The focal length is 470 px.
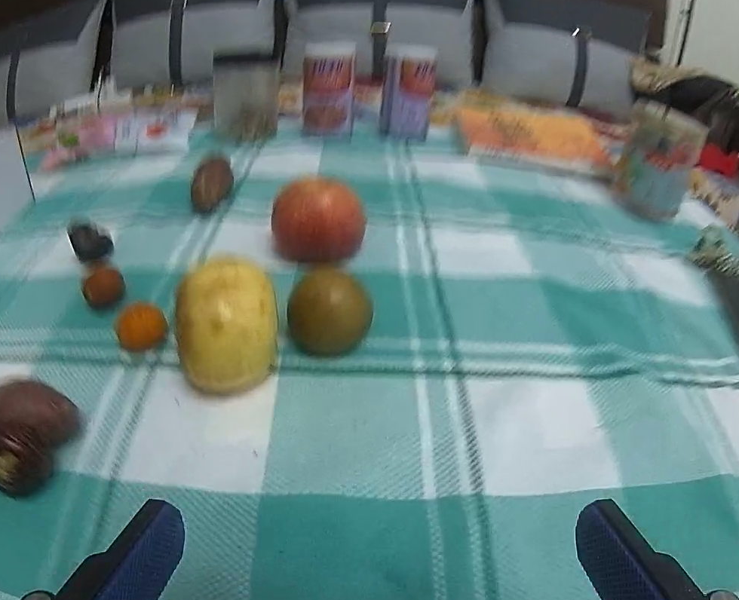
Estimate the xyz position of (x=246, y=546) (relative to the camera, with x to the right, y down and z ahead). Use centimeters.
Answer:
(-5.3, 10.2, 17.1)

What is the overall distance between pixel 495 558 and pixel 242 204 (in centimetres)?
35.7

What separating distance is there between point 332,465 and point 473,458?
0.226ft

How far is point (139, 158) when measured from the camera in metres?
0.527

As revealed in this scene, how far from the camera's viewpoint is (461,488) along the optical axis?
20.0 centimetres

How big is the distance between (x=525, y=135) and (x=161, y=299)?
49.1 cm

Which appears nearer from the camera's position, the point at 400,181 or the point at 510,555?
the point at 510,555

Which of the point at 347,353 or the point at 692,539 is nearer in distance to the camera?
the point at 692,539

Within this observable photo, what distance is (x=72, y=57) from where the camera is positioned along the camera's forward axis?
3.744 ft

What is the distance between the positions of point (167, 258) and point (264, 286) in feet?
0.515

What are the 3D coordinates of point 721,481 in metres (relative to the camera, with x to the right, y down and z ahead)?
(0.207, 0.097, 0.198)

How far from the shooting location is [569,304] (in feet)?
1.040

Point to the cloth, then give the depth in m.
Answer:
[446,423], 0.230 m

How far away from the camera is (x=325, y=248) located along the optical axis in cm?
32.0

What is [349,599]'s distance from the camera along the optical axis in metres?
0.155

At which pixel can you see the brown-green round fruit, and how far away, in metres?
[330, 310], 0.245 metres

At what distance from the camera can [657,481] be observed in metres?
0.201

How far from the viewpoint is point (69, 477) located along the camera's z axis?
0.186 metres

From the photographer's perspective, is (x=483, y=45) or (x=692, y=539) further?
(x=483, y=45)
